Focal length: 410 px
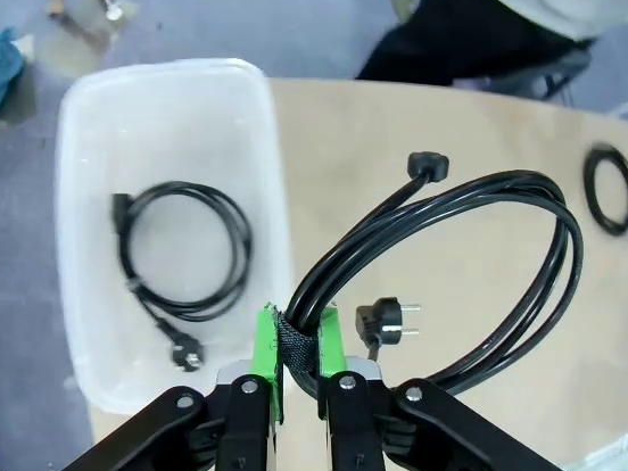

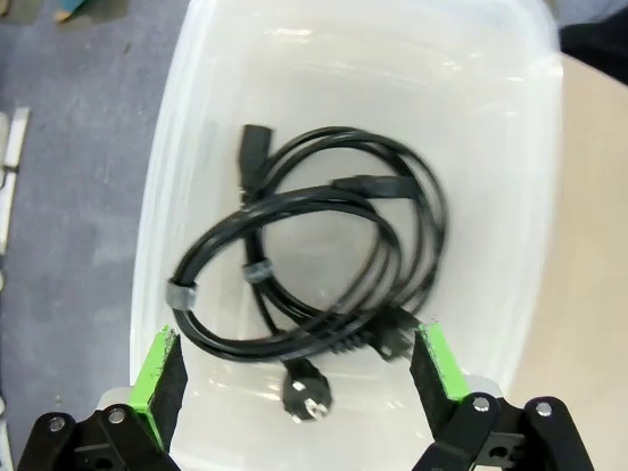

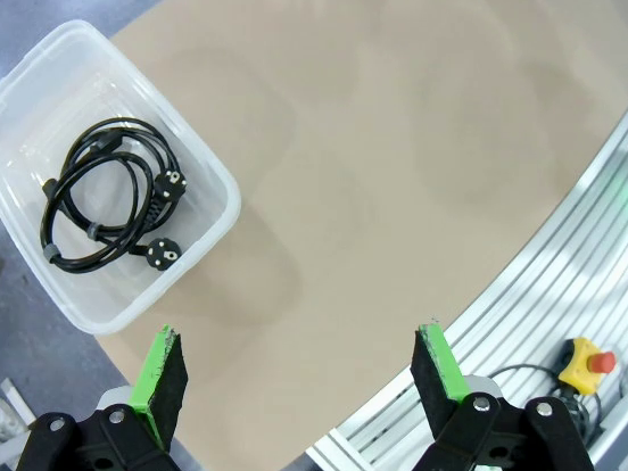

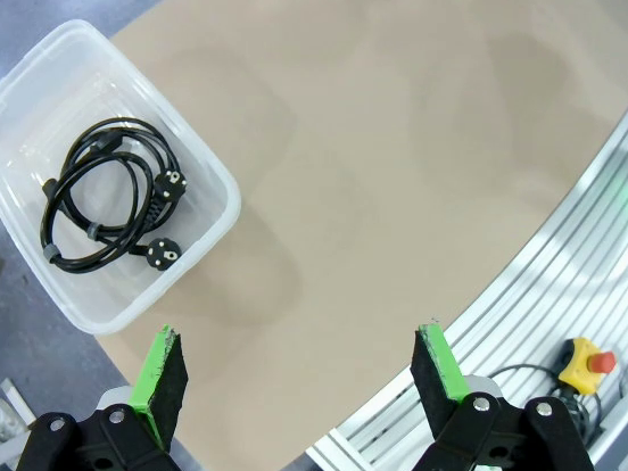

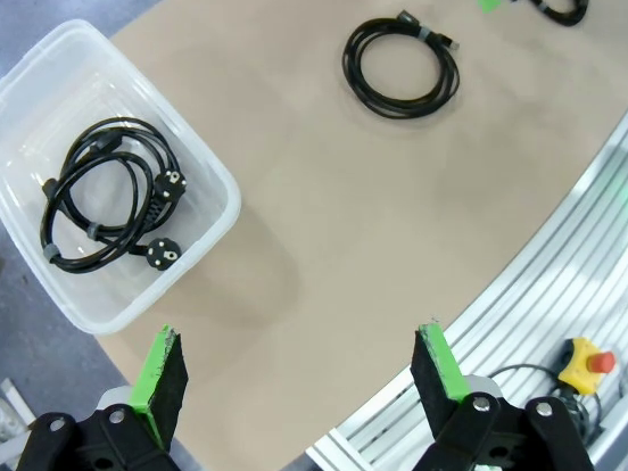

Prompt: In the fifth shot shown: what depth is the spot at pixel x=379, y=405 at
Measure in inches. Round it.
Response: 24

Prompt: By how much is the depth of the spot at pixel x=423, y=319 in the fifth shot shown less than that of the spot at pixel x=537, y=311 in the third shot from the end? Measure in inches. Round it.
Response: 6

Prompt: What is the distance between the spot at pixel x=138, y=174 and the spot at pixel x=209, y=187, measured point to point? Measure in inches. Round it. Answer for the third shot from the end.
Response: 4

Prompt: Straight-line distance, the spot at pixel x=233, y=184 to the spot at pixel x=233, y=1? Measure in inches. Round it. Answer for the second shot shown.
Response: 5

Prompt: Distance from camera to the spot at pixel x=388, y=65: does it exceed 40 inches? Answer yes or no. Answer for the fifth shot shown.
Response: no

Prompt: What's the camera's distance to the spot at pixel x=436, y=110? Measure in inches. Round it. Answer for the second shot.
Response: 12

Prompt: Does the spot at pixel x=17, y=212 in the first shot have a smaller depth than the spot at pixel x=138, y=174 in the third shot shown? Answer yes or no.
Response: no

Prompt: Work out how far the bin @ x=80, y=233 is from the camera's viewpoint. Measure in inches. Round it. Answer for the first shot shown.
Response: 14

